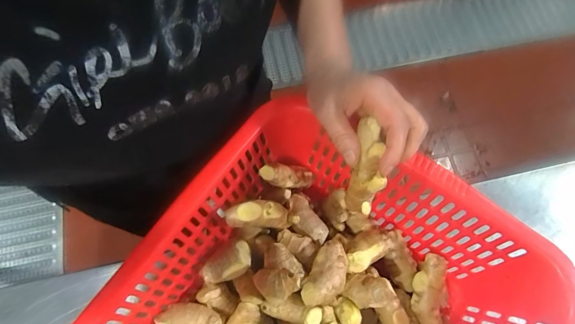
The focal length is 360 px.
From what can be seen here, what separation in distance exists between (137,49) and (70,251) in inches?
48.40

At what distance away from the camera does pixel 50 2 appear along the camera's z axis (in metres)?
0.202

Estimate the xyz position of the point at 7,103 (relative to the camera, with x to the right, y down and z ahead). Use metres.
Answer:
(-0.166, -0.034, 0.211)

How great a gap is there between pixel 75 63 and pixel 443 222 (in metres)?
0.341

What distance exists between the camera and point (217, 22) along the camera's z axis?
0.247m

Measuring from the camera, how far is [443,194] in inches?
13.03

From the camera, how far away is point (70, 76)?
8.83 inches

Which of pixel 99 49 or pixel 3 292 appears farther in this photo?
pixel 3 292

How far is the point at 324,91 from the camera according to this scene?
0.311m

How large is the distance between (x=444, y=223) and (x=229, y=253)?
0.217 m

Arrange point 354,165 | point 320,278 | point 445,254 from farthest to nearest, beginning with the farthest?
point 445,254
point 320,278
point 354,165

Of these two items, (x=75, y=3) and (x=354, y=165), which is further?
(x=354, y=165)

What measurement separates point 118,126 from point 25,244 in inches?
51.79

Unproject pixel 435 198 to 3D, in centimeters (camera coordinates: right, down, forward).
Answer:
(14.1, 3.4, 33.9)

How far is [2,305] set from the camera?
1.294 feet

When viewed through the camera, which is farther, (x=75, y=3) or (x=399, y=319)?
(x=399, y=319)

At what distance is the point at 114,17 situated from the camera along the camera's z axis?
0.221 m

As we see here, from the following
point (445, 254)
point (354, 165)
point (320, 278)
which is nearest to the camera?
point (354, 165)

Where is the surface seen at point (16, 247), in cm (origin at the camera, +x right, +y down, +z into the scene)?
(-96.1, 30.3, 126.3)

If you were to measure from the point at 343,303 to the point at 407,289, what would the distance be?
0.085m

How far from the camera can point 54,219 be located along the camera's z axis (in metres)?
1.273

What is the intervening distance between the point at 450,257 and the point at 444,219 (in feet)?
0.214

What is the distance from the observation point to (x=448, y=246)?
14.91 inches
